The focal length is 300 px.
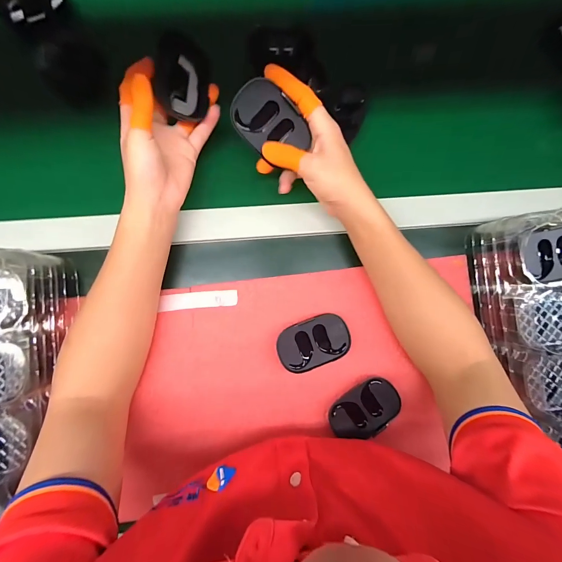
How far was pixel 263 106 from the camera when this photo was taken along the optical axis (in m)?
0.31

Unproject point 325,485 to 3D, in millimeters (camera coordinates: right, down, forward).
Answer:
(39, 180, 262)

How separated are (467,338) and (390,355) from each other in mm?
96

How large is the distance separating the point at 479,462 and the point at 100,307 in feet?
1.21

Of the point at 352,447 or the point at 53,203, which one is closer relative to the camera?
the point at 352,447

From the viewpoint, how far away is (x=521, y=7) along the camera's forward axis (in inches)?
16.94

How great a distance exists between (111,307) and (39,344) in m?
0.08

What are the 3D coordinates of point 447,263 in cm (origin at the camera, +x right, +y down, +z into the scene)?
(21.5, -2.2, 38.6)

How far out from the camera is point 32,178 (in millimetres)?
566

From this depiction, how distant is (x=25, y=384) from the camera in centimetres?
29.8

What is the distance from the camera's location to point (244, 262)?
2.204 ft

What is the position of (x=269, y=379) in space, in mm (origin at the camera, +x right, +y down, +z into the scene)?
(-14, 122, 370)

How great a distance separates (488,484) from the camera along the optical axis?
22.4 centimetres

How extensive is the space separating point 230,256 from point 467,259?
446 millimetres

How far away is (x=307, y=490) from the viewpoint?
258mm

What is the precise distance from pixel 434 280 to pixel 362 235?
0.09 m

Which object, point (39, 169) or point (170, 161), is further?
point (39, 169)

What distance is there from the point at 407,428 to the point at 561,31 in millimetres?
585

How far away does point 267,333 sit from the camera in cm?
37.3

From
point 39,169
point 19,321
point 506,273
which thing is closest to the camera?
point 19,321

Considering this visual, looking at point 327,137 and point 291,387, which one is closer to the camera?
point 327,137

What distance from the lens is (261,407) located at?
1.207ft

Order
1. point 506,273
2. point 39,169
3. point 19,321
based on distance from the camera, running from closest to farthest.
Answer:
1. point 19,321
2. point 506,273
3. point 39,169
